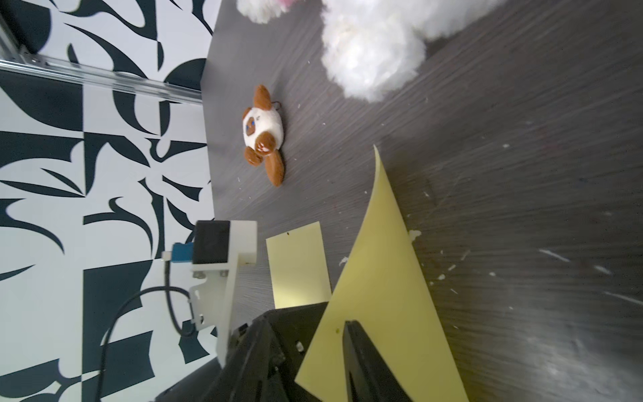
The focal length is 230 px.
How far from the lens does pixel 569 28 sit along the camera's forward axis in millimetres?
93

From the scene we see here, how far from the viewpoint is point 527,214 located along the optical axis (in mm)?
106

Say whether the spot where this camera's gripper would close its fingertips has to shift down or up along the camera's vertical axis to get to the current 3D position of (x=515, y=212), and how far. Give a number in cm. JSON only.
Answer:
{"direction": "up", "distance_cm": 4.6}

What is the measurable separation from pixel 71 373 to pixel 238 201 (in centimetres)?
54.3

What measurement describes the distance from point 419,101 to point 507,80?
46mm

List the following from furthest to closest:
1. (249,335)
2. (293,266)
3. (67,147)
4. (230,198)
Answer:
(67,147)
(230,198)
(293,266)
(249,335)

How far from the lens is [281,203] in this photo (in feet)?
1.034

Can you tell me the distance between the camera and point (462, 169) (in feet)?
0.419

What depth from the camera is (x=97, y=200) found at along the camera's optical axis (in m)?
0.597

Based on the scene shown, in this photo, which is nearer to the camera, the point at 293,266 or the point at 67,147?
the point at 293,266

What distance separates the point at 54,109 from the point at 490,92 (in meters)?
0.920

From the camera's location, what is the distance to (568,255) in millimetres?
96

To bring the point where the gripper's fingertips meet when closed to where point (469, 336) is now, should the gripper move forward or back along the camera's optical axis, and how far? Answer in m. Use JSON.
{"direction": "forward", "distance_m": 0.034}

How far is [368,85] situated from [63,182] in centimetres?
80.5

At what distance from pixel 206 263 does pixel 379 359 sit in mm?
126

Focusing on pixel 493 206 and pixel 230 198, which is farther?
pixel 230 198

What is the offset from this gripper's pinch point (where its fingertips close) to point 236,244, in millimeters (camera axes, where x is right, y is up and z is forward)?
(-54, 23, 65)

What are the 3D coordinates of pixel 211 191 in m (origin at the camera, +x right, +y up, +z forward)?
(-0.309, 0.031, 0.698)

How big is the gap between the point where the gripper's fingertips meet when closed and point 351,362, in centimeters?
1.9

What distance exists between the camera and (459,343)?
0.133 metres

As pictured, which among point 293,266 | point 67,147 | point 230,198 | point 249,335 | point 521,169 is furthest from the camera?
point 67,147

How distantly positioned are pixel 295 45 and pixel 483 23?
0.204 metres

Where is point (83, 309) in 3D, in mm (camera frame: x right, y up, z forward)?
(-554, -241, 544)

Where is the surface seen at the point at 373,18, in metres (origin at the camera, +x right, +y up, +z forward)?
(0.026, 0.072, 0.094)

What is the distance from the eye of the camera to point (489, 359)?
0.397ft

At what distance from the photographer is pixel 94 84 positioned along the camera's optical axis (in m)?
0.643

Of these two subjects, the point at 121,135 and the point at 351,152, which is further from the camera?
the point at 121,135
